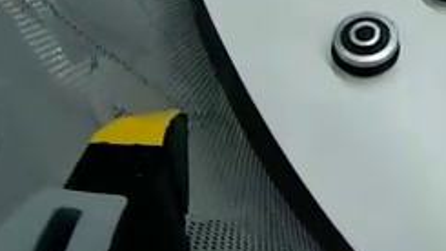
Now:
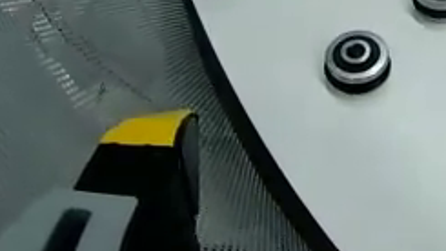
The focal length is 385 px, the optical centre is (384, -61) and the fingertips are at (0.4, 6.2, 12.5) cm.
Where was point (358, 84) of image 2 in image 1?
[366, 67]
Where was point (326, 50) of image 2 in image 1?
[334, 31]
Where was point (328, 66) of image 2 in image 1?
[335, 47]
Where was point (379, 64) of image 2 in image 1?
[388, 48]
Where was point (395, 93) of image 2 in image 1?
[404, 78]
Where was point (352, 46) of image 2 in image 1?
[360, 28]
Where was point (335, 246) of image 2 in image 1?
[338, 230]
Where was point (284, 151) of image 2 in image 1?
[288, 134]
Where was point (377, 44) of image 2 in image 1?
[387, 27]
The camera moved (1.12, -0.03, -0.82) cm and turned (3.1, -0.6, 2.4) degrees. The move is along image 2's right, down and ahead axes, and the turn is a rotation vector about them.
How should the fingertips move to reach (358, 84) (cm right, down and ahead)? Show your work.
Match in image 1: (366, 67)
Lens distortion: small
Without the rotation = (366, 67) rotated by (-3.1, 0.6, -2.4) degrees = (376, 91)
Disparity in x = 376 − 358 = 18 px
Pixels from centre = 376 − 384 = -8 px
Depth = (focal length × move right − pixels from centre × move ahead) / disparity = (385 × 1.12 − (-8) × (-0.82)) / 18 = (431.2 − 6.56) / 18 = 424.64 / 18 = 23.6 cm
Right of the camera ≈ -1.7 cm
Down from the camera ≈ 9.3 cm
From the fingertips = (right, down, depth) − fingertips = (-1.7, 9.3, 23.6) − (0.4, 6.2, 12.5) = (-2.1, 3.1, 11.1) cm
Is that point where the fingertips would close? no
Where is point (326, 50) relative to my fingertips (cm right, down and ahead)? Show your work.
Match in image 1: (334, 31)
Lens distortion: small
Without the rotation = (334, 31) rotated by (-3.1, 0.6, -2.4) degrees = (342, 55)
Disparity in x = 342 − 326 = 16 px
Pixels from centre = 342 − 384 = -42 px
Depth = (focal length × move right − pixels from centre × move ahead) / disparity = (385 × 1.12 − (-42) × (-0.82)) / 16 = (431.2 − 34.44) / 16 = 396.76 / 16 = 24.8 cm
Right of the camera ≈ -3.9 cm
Down from the camera ≈ 7.4 cm
From the fingertips = (right, down, depth) − fingertips = (-3.9, 7.4, 24.8) − (0.4, 6.2, 12.5) = (-4.3, 1.2, 12.3) cm
Is that point where the fingertips would close? no
